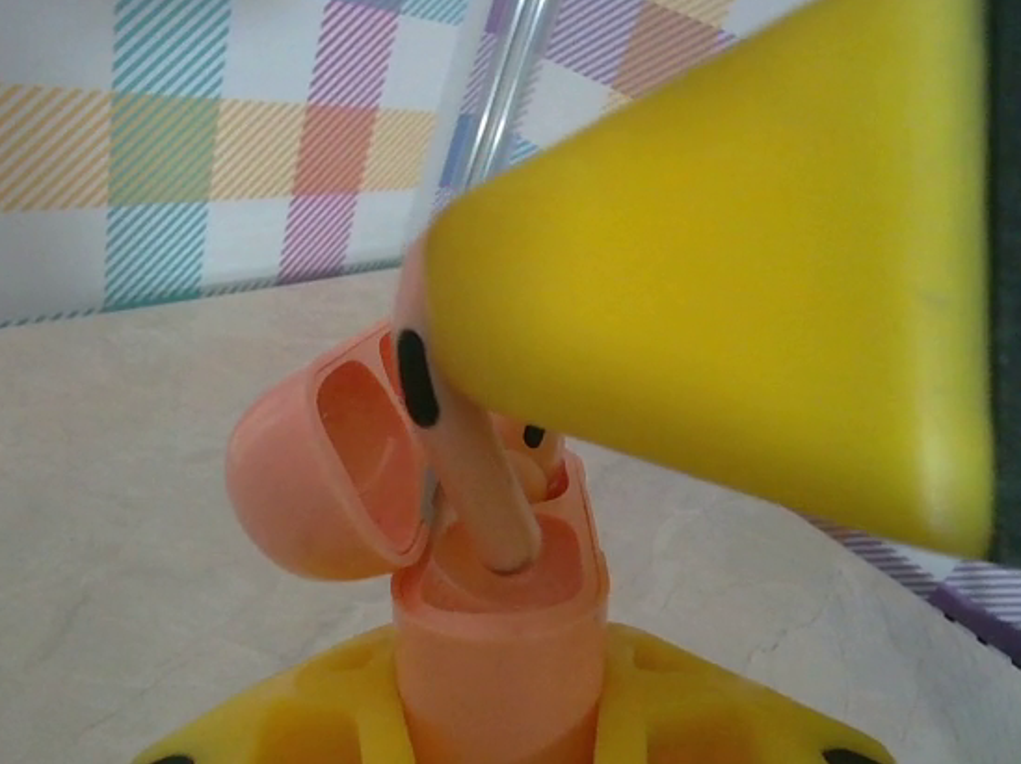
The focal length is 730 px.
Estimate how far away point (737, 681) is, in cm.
7.2
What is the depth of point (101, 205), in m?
0.553
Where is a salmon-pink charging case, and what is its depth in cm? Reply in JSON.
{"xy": [326, 471], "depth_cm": 6.2}
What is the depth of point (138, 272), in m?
0.608
